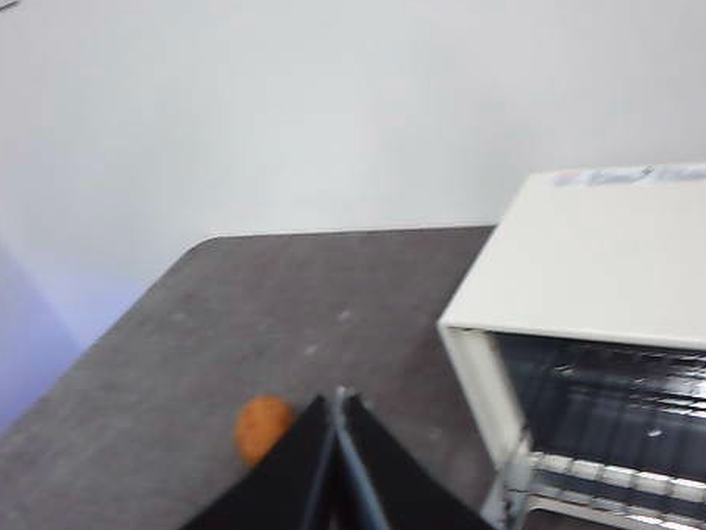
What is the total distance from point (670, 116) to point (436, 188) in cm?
31.3

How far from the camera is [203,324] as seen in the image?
3.345 feet

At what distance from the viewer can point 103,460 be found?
0.844 m

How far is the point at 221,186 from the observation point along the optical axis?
3.814ft

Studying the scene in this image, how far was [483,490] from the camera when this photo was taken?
623 mm

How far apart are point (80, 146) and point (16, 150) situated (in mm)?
177

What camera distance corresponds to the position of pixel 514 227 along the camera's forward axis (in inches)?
22.76

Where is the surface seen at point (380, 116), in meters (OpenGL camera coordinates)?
(0.037, 0.200, -0.949)

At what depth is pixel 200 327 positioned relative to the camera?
1.015 meters

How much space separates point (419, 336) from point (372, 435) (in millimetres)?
724

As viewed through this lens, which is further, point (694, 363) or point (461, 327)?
point (694, 363)

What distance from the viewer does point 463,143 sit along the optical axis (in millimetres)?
922

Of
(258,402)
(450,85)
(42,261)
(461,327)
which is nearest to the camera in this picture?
(461,327)

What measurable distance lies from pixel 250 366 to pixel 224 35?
454mm

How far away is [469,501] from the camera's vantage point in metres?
0.619

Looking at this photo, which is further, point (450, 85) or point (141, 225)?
point (141, 225)

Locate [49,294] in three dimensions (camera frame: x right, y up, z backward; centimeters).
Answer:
(-70.0, -6.9, -161.5)

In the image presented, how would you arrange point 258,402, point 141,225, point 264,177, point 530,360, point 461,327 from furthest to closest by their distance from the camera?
point 141,225
point 264,177
point 258,402
point 530,360
point 461,327

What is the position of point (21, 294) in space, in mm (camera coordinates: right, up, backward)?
(-737, -66, -1557)

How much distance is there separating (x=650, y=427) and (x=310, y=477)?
0.558 m

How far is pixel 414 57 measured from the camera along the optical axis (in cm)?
87.2

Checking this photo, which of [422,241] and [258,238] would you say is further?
[258,238]

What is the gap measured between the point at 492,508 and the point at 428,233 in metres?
0.489
